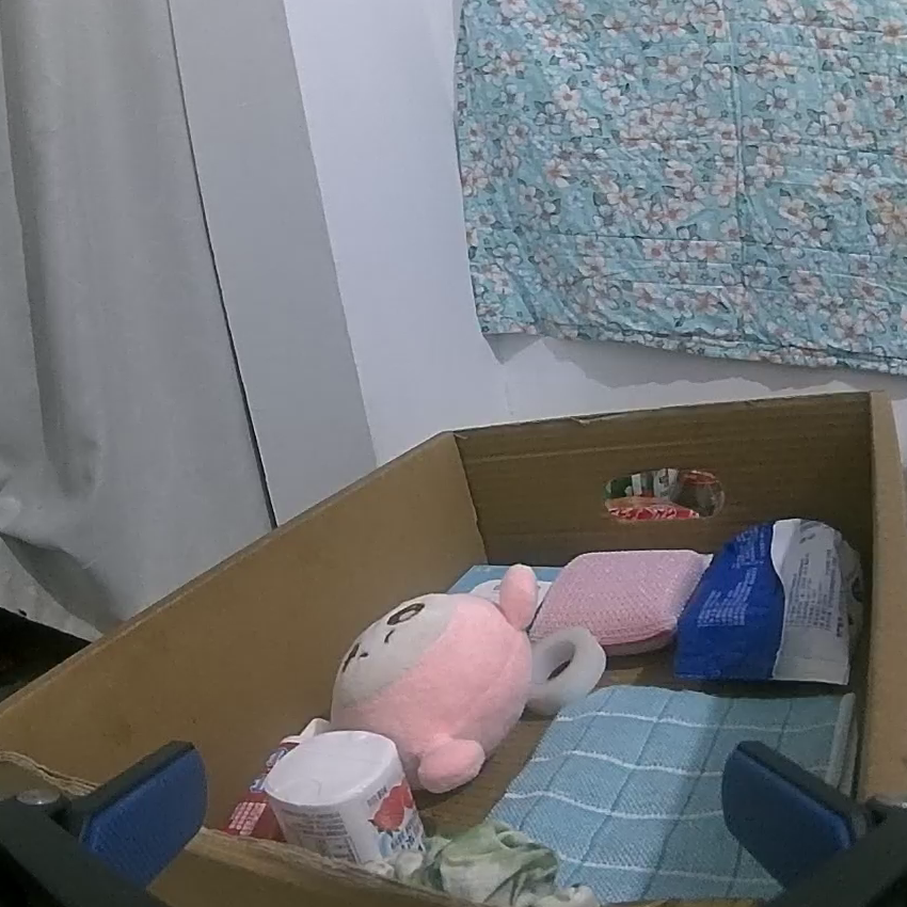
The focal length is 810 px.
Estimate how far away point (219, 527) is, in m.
1.706
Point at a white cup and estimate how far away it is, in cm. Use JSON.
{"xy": [341, 797], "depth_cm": 24.5}
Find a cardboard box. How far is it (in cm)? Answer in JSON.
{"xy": [891, 605], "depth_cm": 18.3}
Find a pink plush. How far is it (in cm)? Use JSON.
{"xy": [432, 674], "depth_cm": 30.7}
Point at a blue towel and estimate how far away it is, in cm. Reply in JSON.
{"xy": [662, 786], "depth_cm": 28.6}
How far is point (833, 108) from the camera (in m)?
1.296
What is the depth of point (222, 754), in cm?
32.0
